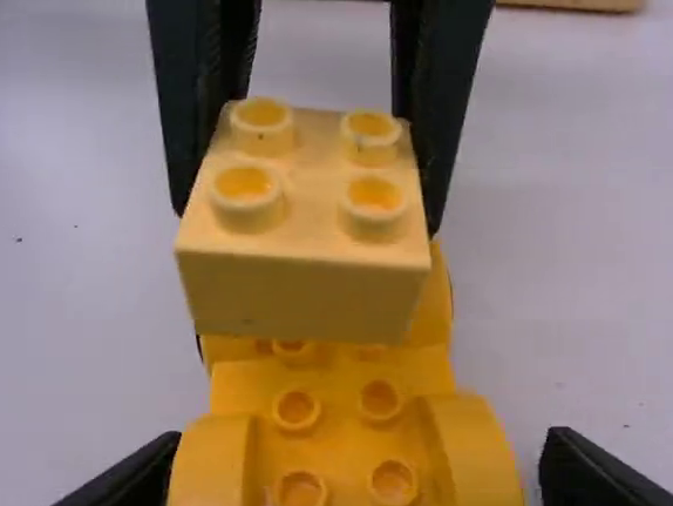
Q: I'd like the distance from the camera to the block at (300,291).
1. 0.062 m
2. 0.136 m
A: 1
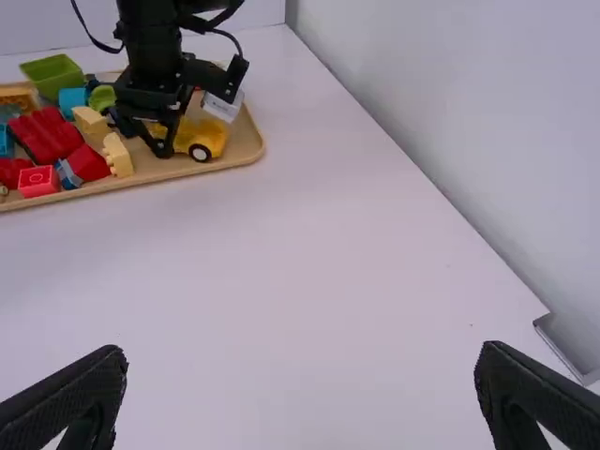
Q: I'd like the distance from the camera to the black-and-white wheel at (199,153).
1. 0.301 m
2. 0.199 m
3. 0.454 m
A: 3
